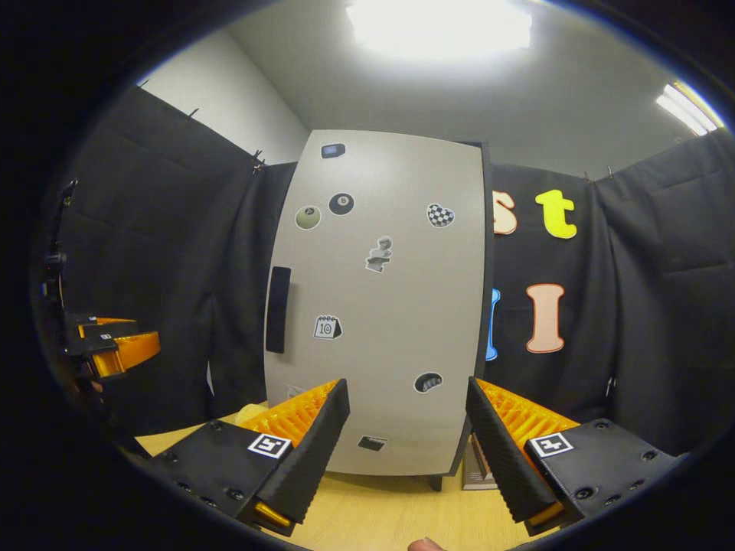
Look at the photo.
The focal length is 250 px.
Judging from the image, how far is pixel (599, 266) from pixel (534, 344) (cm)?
48.2
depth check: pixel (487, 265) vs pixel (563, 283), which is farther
pixel (563, 283)
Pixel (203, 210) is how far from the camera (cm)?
81.0
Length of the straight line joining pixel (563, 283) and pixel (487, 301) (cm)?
66.3
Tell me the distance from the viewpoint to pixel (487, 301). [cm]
37.7
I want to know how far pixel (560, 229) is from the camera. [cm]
78.6
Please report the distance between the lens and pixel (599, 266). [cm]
66.8
